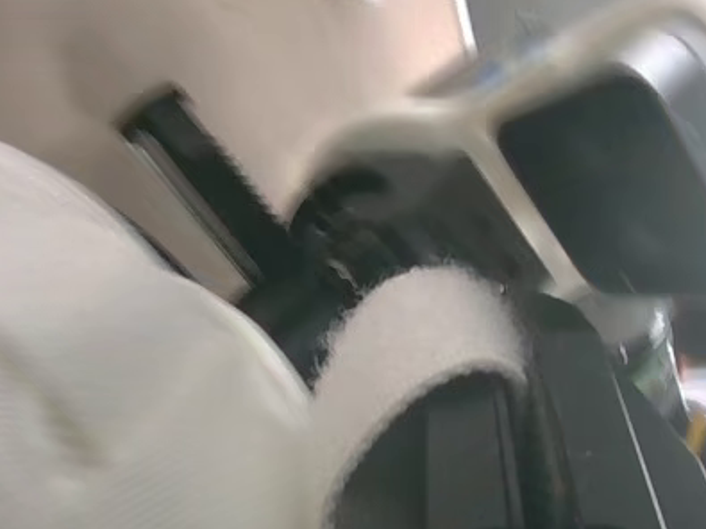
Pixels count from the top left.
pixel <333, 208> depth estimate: 5.9 in
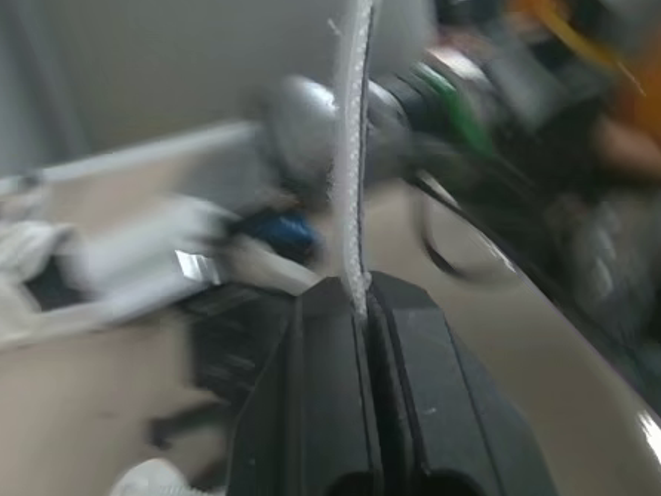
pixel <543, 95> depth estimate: 12.7 in
